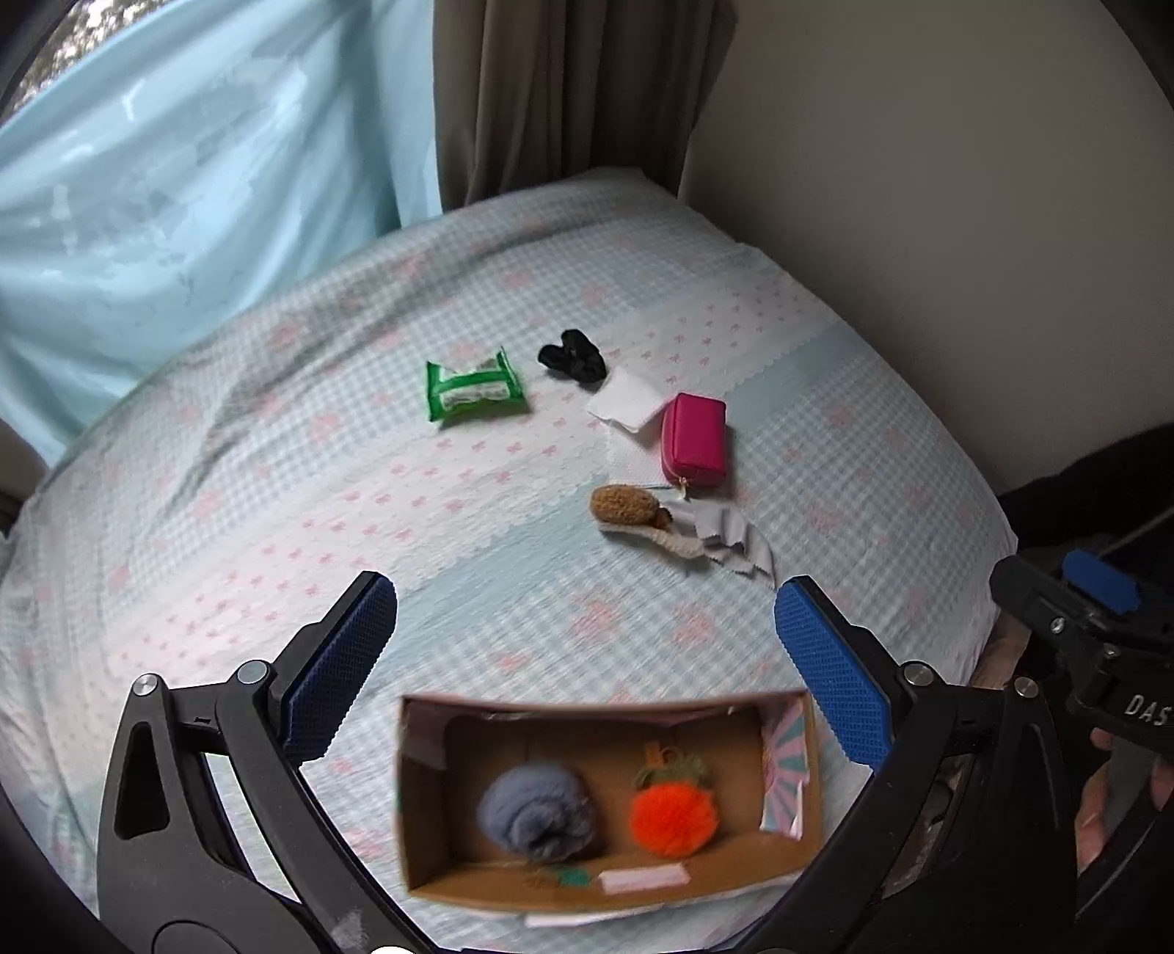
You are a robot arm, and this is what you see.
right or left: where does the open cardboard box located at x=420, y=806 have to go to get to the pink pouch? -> right
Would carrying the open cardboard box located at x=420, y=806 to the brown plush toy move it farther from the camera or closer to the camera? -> farther
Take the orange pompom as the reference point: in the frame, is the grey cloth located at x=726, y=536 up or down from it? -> up
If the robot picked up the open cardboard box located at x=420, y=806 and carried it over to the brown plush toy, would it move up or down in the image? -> up
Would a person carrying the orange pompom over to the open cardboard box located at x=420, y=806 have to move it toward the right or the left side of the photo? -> left
